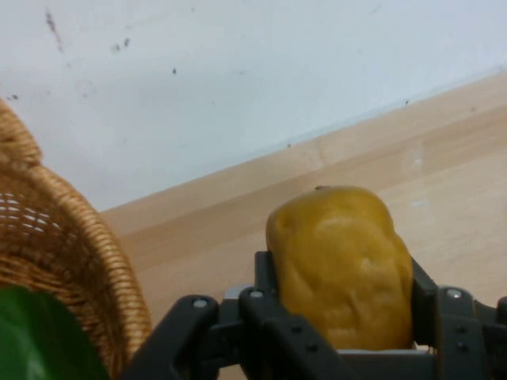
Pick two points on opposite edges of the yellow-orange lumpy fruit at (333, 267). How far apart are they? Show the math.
Physical span ≈ 4.3 cm
Edge pixels: (275, 267), (412, 267)
Apparent span = 412 − 275 = 137 px
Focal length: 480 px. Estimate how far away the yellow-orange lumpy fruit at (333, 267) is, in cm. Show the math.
Distance from the camera = focal length × physical span ÷ apparent span = 480 × 4.3 ÷ 137 = 15.1 cm
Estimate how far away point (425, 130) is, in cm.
28.7
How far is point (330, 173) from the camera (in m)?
0.28
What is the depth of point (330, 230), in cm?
15.3
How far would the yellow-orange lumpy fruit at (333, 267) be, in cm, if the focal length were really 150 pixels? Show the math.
Distance from the camera = focal length × physical span ÷ apparent span = 150 × 4.3 ÷ 137 = 4.7 cm
